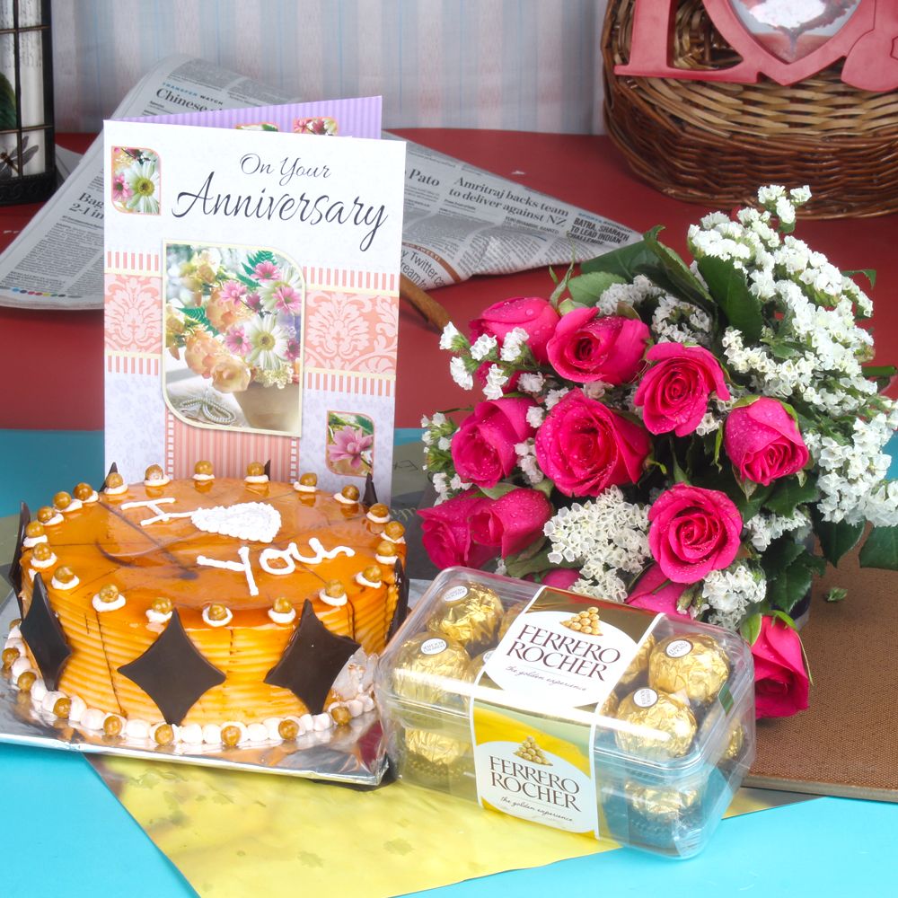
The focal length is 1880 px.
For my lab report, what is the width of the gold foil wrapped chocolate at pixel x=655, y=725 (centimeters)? I'd estimate 3.4 centimeters.
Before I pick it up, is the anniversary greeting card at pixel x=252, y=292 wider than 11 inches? Nope
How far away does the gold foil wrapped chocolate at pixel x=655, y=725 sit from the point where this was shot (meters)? The camera is 0.789 meters from the gold foil wrapped chocolate at pixel x=655, y=725.
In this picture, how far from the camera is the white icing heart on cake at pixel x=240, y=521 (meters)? Roughly 0.927 meters from the viewpoint.
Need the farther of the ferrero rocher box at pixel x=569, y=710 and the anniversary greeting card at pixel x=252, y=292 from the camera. The anniversary greeting card, it's more distant.
